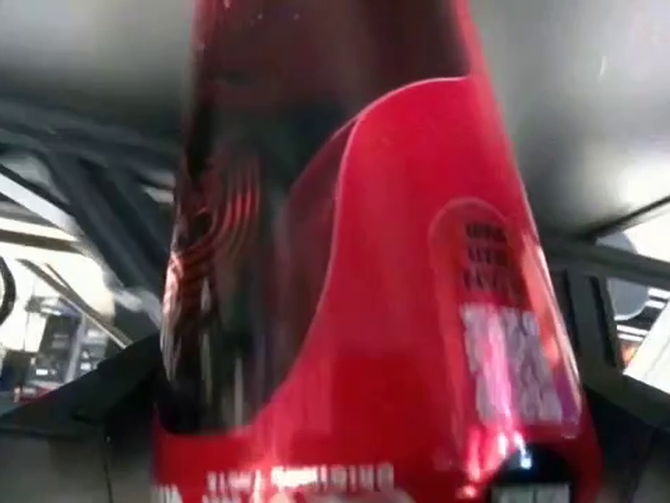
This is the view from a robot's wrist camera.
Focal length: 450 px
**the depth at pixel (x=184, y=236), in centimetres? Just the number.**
7.2

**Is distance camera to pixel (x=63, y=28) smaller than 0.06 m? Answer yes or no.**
no

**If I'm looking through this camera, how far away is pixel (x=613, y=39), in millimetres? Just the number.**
139

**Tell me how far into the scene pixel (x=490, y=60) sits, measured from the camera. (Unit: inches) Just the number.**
5.7

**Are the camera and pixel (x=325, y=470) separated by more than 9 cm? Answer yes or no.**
no

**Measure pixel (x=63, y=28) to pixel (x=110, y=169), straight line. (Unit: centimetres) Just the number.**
4.9

